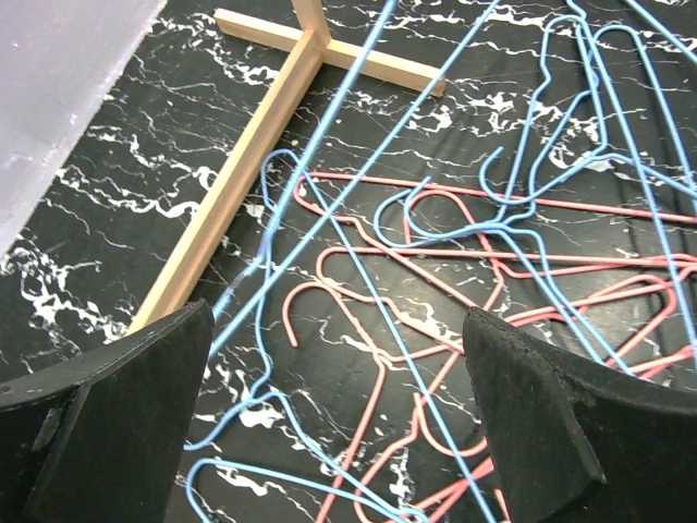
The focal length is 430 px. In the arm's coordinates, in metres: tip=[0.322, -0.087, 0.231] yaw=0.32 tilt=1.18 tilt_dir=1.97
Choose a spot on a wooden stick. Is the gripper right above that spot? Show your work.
Wooden stick: at (172, 288)
Spot straight below the gripper: (386, 364)
Gap right in the image ~ -0.184 m
Gap up in the image ~ 0.064 m
Image right, in the arm's axes = (cos(yaw), sin(yaw)) = (cos(0.32), sin(0.32)) = (0.949, 0.315)
Image up, in the arm's axes = (-sin(yaw), cos(yaw)) = (-0.315, 0.949)
Move = gap right * image right + gap up * image up = -0.184 * (0.949, 0.315) + 0.064 * (-0.315, 0.949) = (-0.195, 0.003) m
New position = tip + move = (0.322, -0.087) + (-0.195, 0.003) = (0.127, -0.084) m
Distance to move = sqrt((-0.195)**2 + 0.003**2) = 0.195 m
Lined up (within 0.02 m)? 0.195 >= 0.02, so no
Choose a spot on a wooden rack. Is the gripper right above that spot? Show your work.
Wooden rack: at (310, 46)
Spot straight below the gripper: (386, 364)
Gap right in the image ~ -0.064 m
Gap up in the image ~ 0.303 m
Image right, in the arm's axes = (cos(yaw), sin(yaw)) = (cos(0.32), sin(0.32)) = (0.949, 0.315)
Image up, in the arm's axes = (-sin(yaw), cos(yaw)) = (-0.315, 0.949)
Move = gap right * image right + gap up * image up = -0.064 * (0.949, 0.315) + 0.303 * (-0.315, 0.949) = (-0.156, 0.267) m
New position = tip + move = (0.322, -0.087) + (-0.156, 0.267) = (0.166, 0.180) m
Distance to move = sqrt((-0.156)**2 + 0.267**2) = 0.309 m
Lined up (within 0.02 m)? 0.309 >= 0.02, so no
